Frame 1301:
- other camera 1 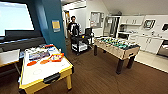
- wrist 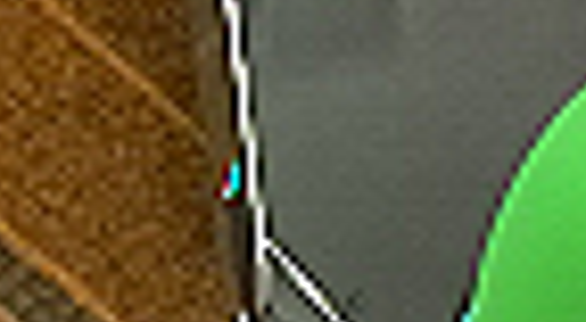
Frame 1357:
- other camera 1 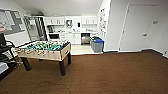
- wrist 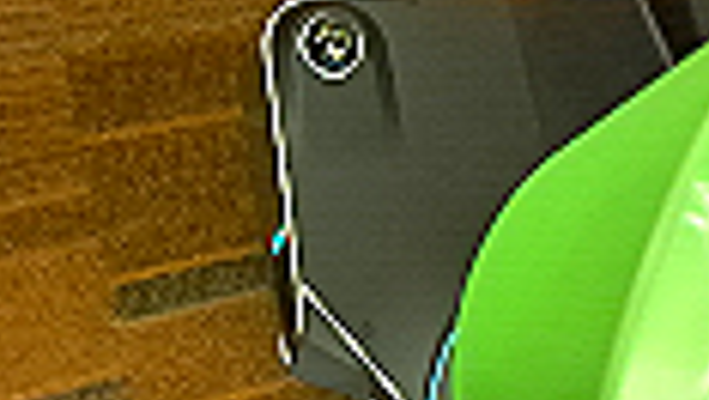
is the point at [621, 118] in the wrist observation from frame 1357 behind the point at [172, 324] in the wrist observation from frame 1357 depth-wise no
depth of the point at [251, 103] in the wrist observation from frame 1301 Roughly 42.9 cm.
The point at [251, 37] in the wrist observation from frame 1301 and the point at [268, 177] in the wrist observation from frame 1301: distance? 8.3 cm
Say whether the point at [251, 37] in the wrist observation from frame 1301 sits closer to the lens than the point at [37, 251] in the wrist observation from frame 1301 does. yes
